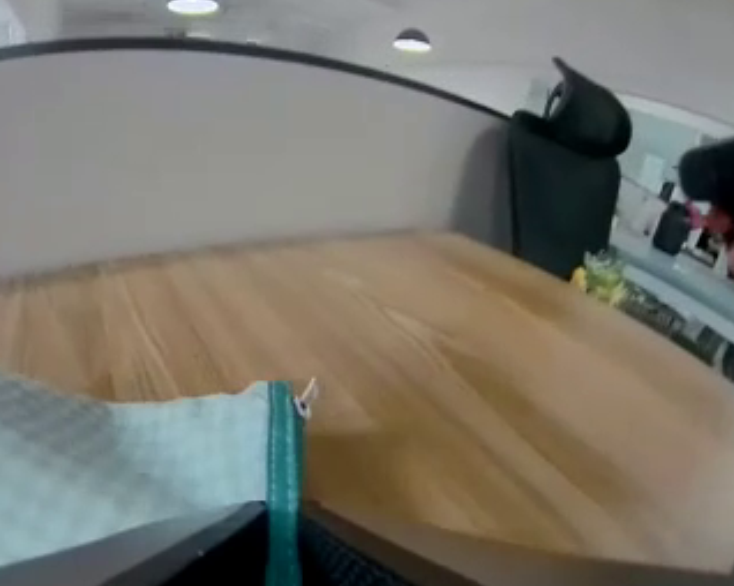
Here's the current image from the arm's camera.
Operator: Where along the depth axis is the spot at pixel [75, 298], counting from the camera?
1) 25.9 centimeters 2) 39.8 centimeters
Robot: 1
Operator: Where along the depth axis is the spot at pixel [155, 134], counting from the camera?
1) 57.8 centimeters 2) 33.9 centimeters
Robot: 2
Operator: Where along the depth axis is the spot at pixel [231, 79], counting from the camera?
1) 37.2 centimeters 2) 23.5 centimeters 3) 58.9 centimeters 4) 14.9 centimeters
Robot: 1
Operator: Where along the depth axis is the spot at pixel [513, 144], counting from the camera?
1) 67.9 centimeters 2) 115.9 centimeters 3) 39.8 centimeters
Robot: 1
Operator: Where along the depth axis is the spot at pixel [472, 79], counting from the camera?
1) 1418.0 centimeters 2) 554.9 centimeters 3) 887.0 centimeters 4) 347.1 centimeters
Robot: 2
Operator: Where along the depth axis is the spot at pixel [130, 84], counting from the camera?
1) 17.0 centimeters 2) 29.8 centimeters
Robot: 2
